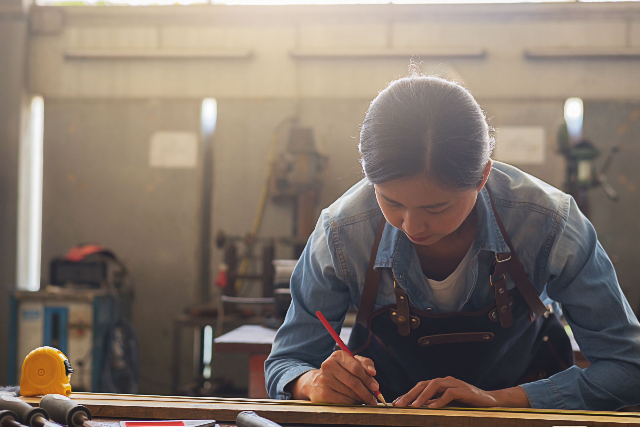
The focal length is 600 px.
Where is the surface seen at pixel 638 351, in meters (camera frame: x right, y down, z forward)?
(0.67, 0.29, 1.26)

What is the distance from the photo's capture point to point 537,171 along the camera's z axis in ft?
14.7

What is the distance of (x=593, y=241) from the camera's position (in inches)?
52.3

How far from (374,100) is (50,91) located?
4272mm

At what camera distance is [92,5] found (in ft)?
15.8

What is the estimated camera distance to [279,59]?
15.4 ft

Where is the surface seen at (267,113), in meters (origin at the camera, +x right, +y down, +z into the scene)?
(-0.41, -0.77, 4.66)

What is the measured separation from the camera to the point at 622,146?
440 centimetres

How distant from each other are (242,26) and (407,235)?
3.86 meters

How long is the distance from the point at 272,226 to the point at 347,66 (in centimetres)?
136

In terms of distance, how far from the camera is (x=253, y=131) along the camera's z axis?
4.67 metres

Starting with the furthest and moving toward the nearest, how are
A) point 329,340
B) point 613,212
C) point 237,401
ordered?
1. point 613,212
2. point 329,340
3. point 237,401

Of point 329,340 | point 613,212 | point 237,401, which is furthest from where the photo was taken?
point 613,212

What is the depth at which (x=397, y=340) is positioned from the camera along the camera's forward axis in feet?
4.78

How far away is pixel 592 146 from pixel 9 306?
4212mm

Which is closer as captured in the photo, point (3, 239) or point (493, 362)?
point (493, 362)

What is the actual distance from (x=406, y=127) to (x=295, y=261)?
8.00 feet

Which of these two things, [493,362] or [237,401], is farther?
[493,362]

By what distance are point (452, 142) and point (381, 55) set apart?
3.57 metres

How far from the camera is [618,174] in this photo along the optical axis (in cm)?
440

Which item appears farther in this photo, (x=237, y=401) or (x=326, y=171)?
(x=326, y=171)

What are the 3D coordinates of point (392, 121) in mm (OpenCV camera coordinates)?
(142, -180, 1181)

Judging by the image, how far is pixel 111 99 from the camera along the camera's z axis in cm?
476
